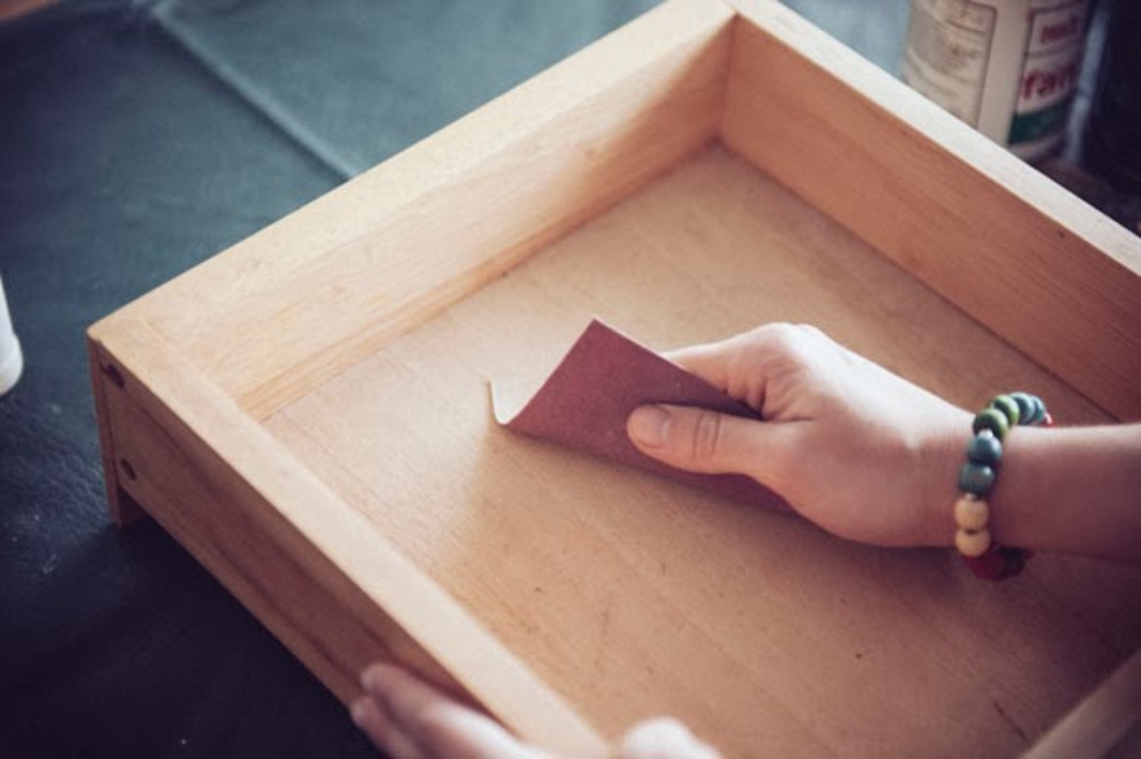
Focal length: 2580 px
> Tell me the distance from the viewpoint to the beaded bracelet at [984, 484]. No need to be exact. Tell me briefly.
0.94 m.
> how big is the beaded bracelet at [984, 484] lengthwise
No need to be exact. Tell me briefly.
Maybe 0.07 m.
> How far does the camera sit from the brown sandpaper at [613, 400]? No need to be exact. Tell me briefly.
0.98 m or so.
